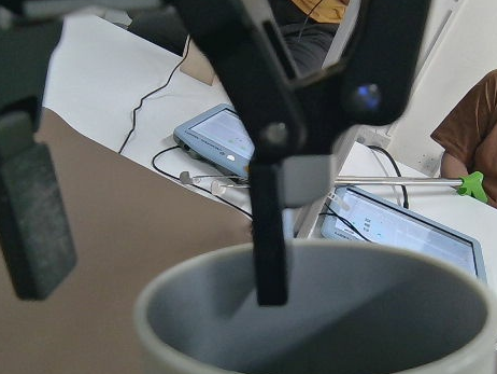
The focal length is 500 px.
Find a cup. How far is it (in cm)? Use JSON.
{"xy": [356, 344], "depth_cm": 15.4}
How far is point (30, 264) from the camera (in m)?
0.137
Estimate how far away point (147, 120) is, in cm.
97.1
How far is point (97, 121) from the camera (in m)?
0.906
